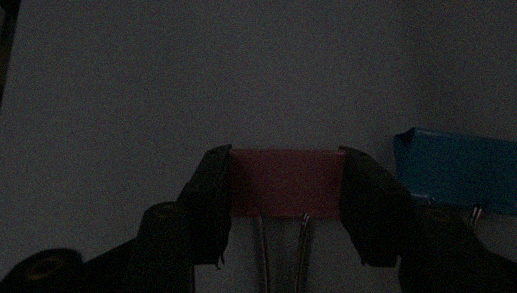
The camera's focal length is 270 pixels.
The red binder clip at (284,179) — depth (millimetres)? Roughly 84 millimeters.
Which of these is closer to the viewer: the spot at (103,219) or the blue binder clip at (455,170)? The blue binder clip at (455,170) is in front.
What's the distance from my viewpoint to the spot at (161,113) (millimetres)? I'd estimate 124 millimeters.
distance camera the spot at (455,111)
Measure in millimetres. Close to 116 millimeters.
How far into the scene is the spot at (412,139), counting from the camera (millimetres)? 92 millimeters.
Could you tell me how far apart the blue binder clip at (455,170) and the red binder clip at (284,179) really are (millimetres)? That's roughly 61 millimeters.
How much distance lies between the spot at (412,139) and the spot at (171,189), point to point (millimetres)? Approximately 97 millimeters.
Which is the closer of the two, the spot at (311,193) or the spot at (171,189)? Should be the spot at (311,193).
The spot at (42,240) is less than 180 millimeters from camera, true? Yes.
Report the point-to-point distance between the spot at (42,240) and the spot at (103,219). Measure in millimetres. Somewhere around 27 millimeters.
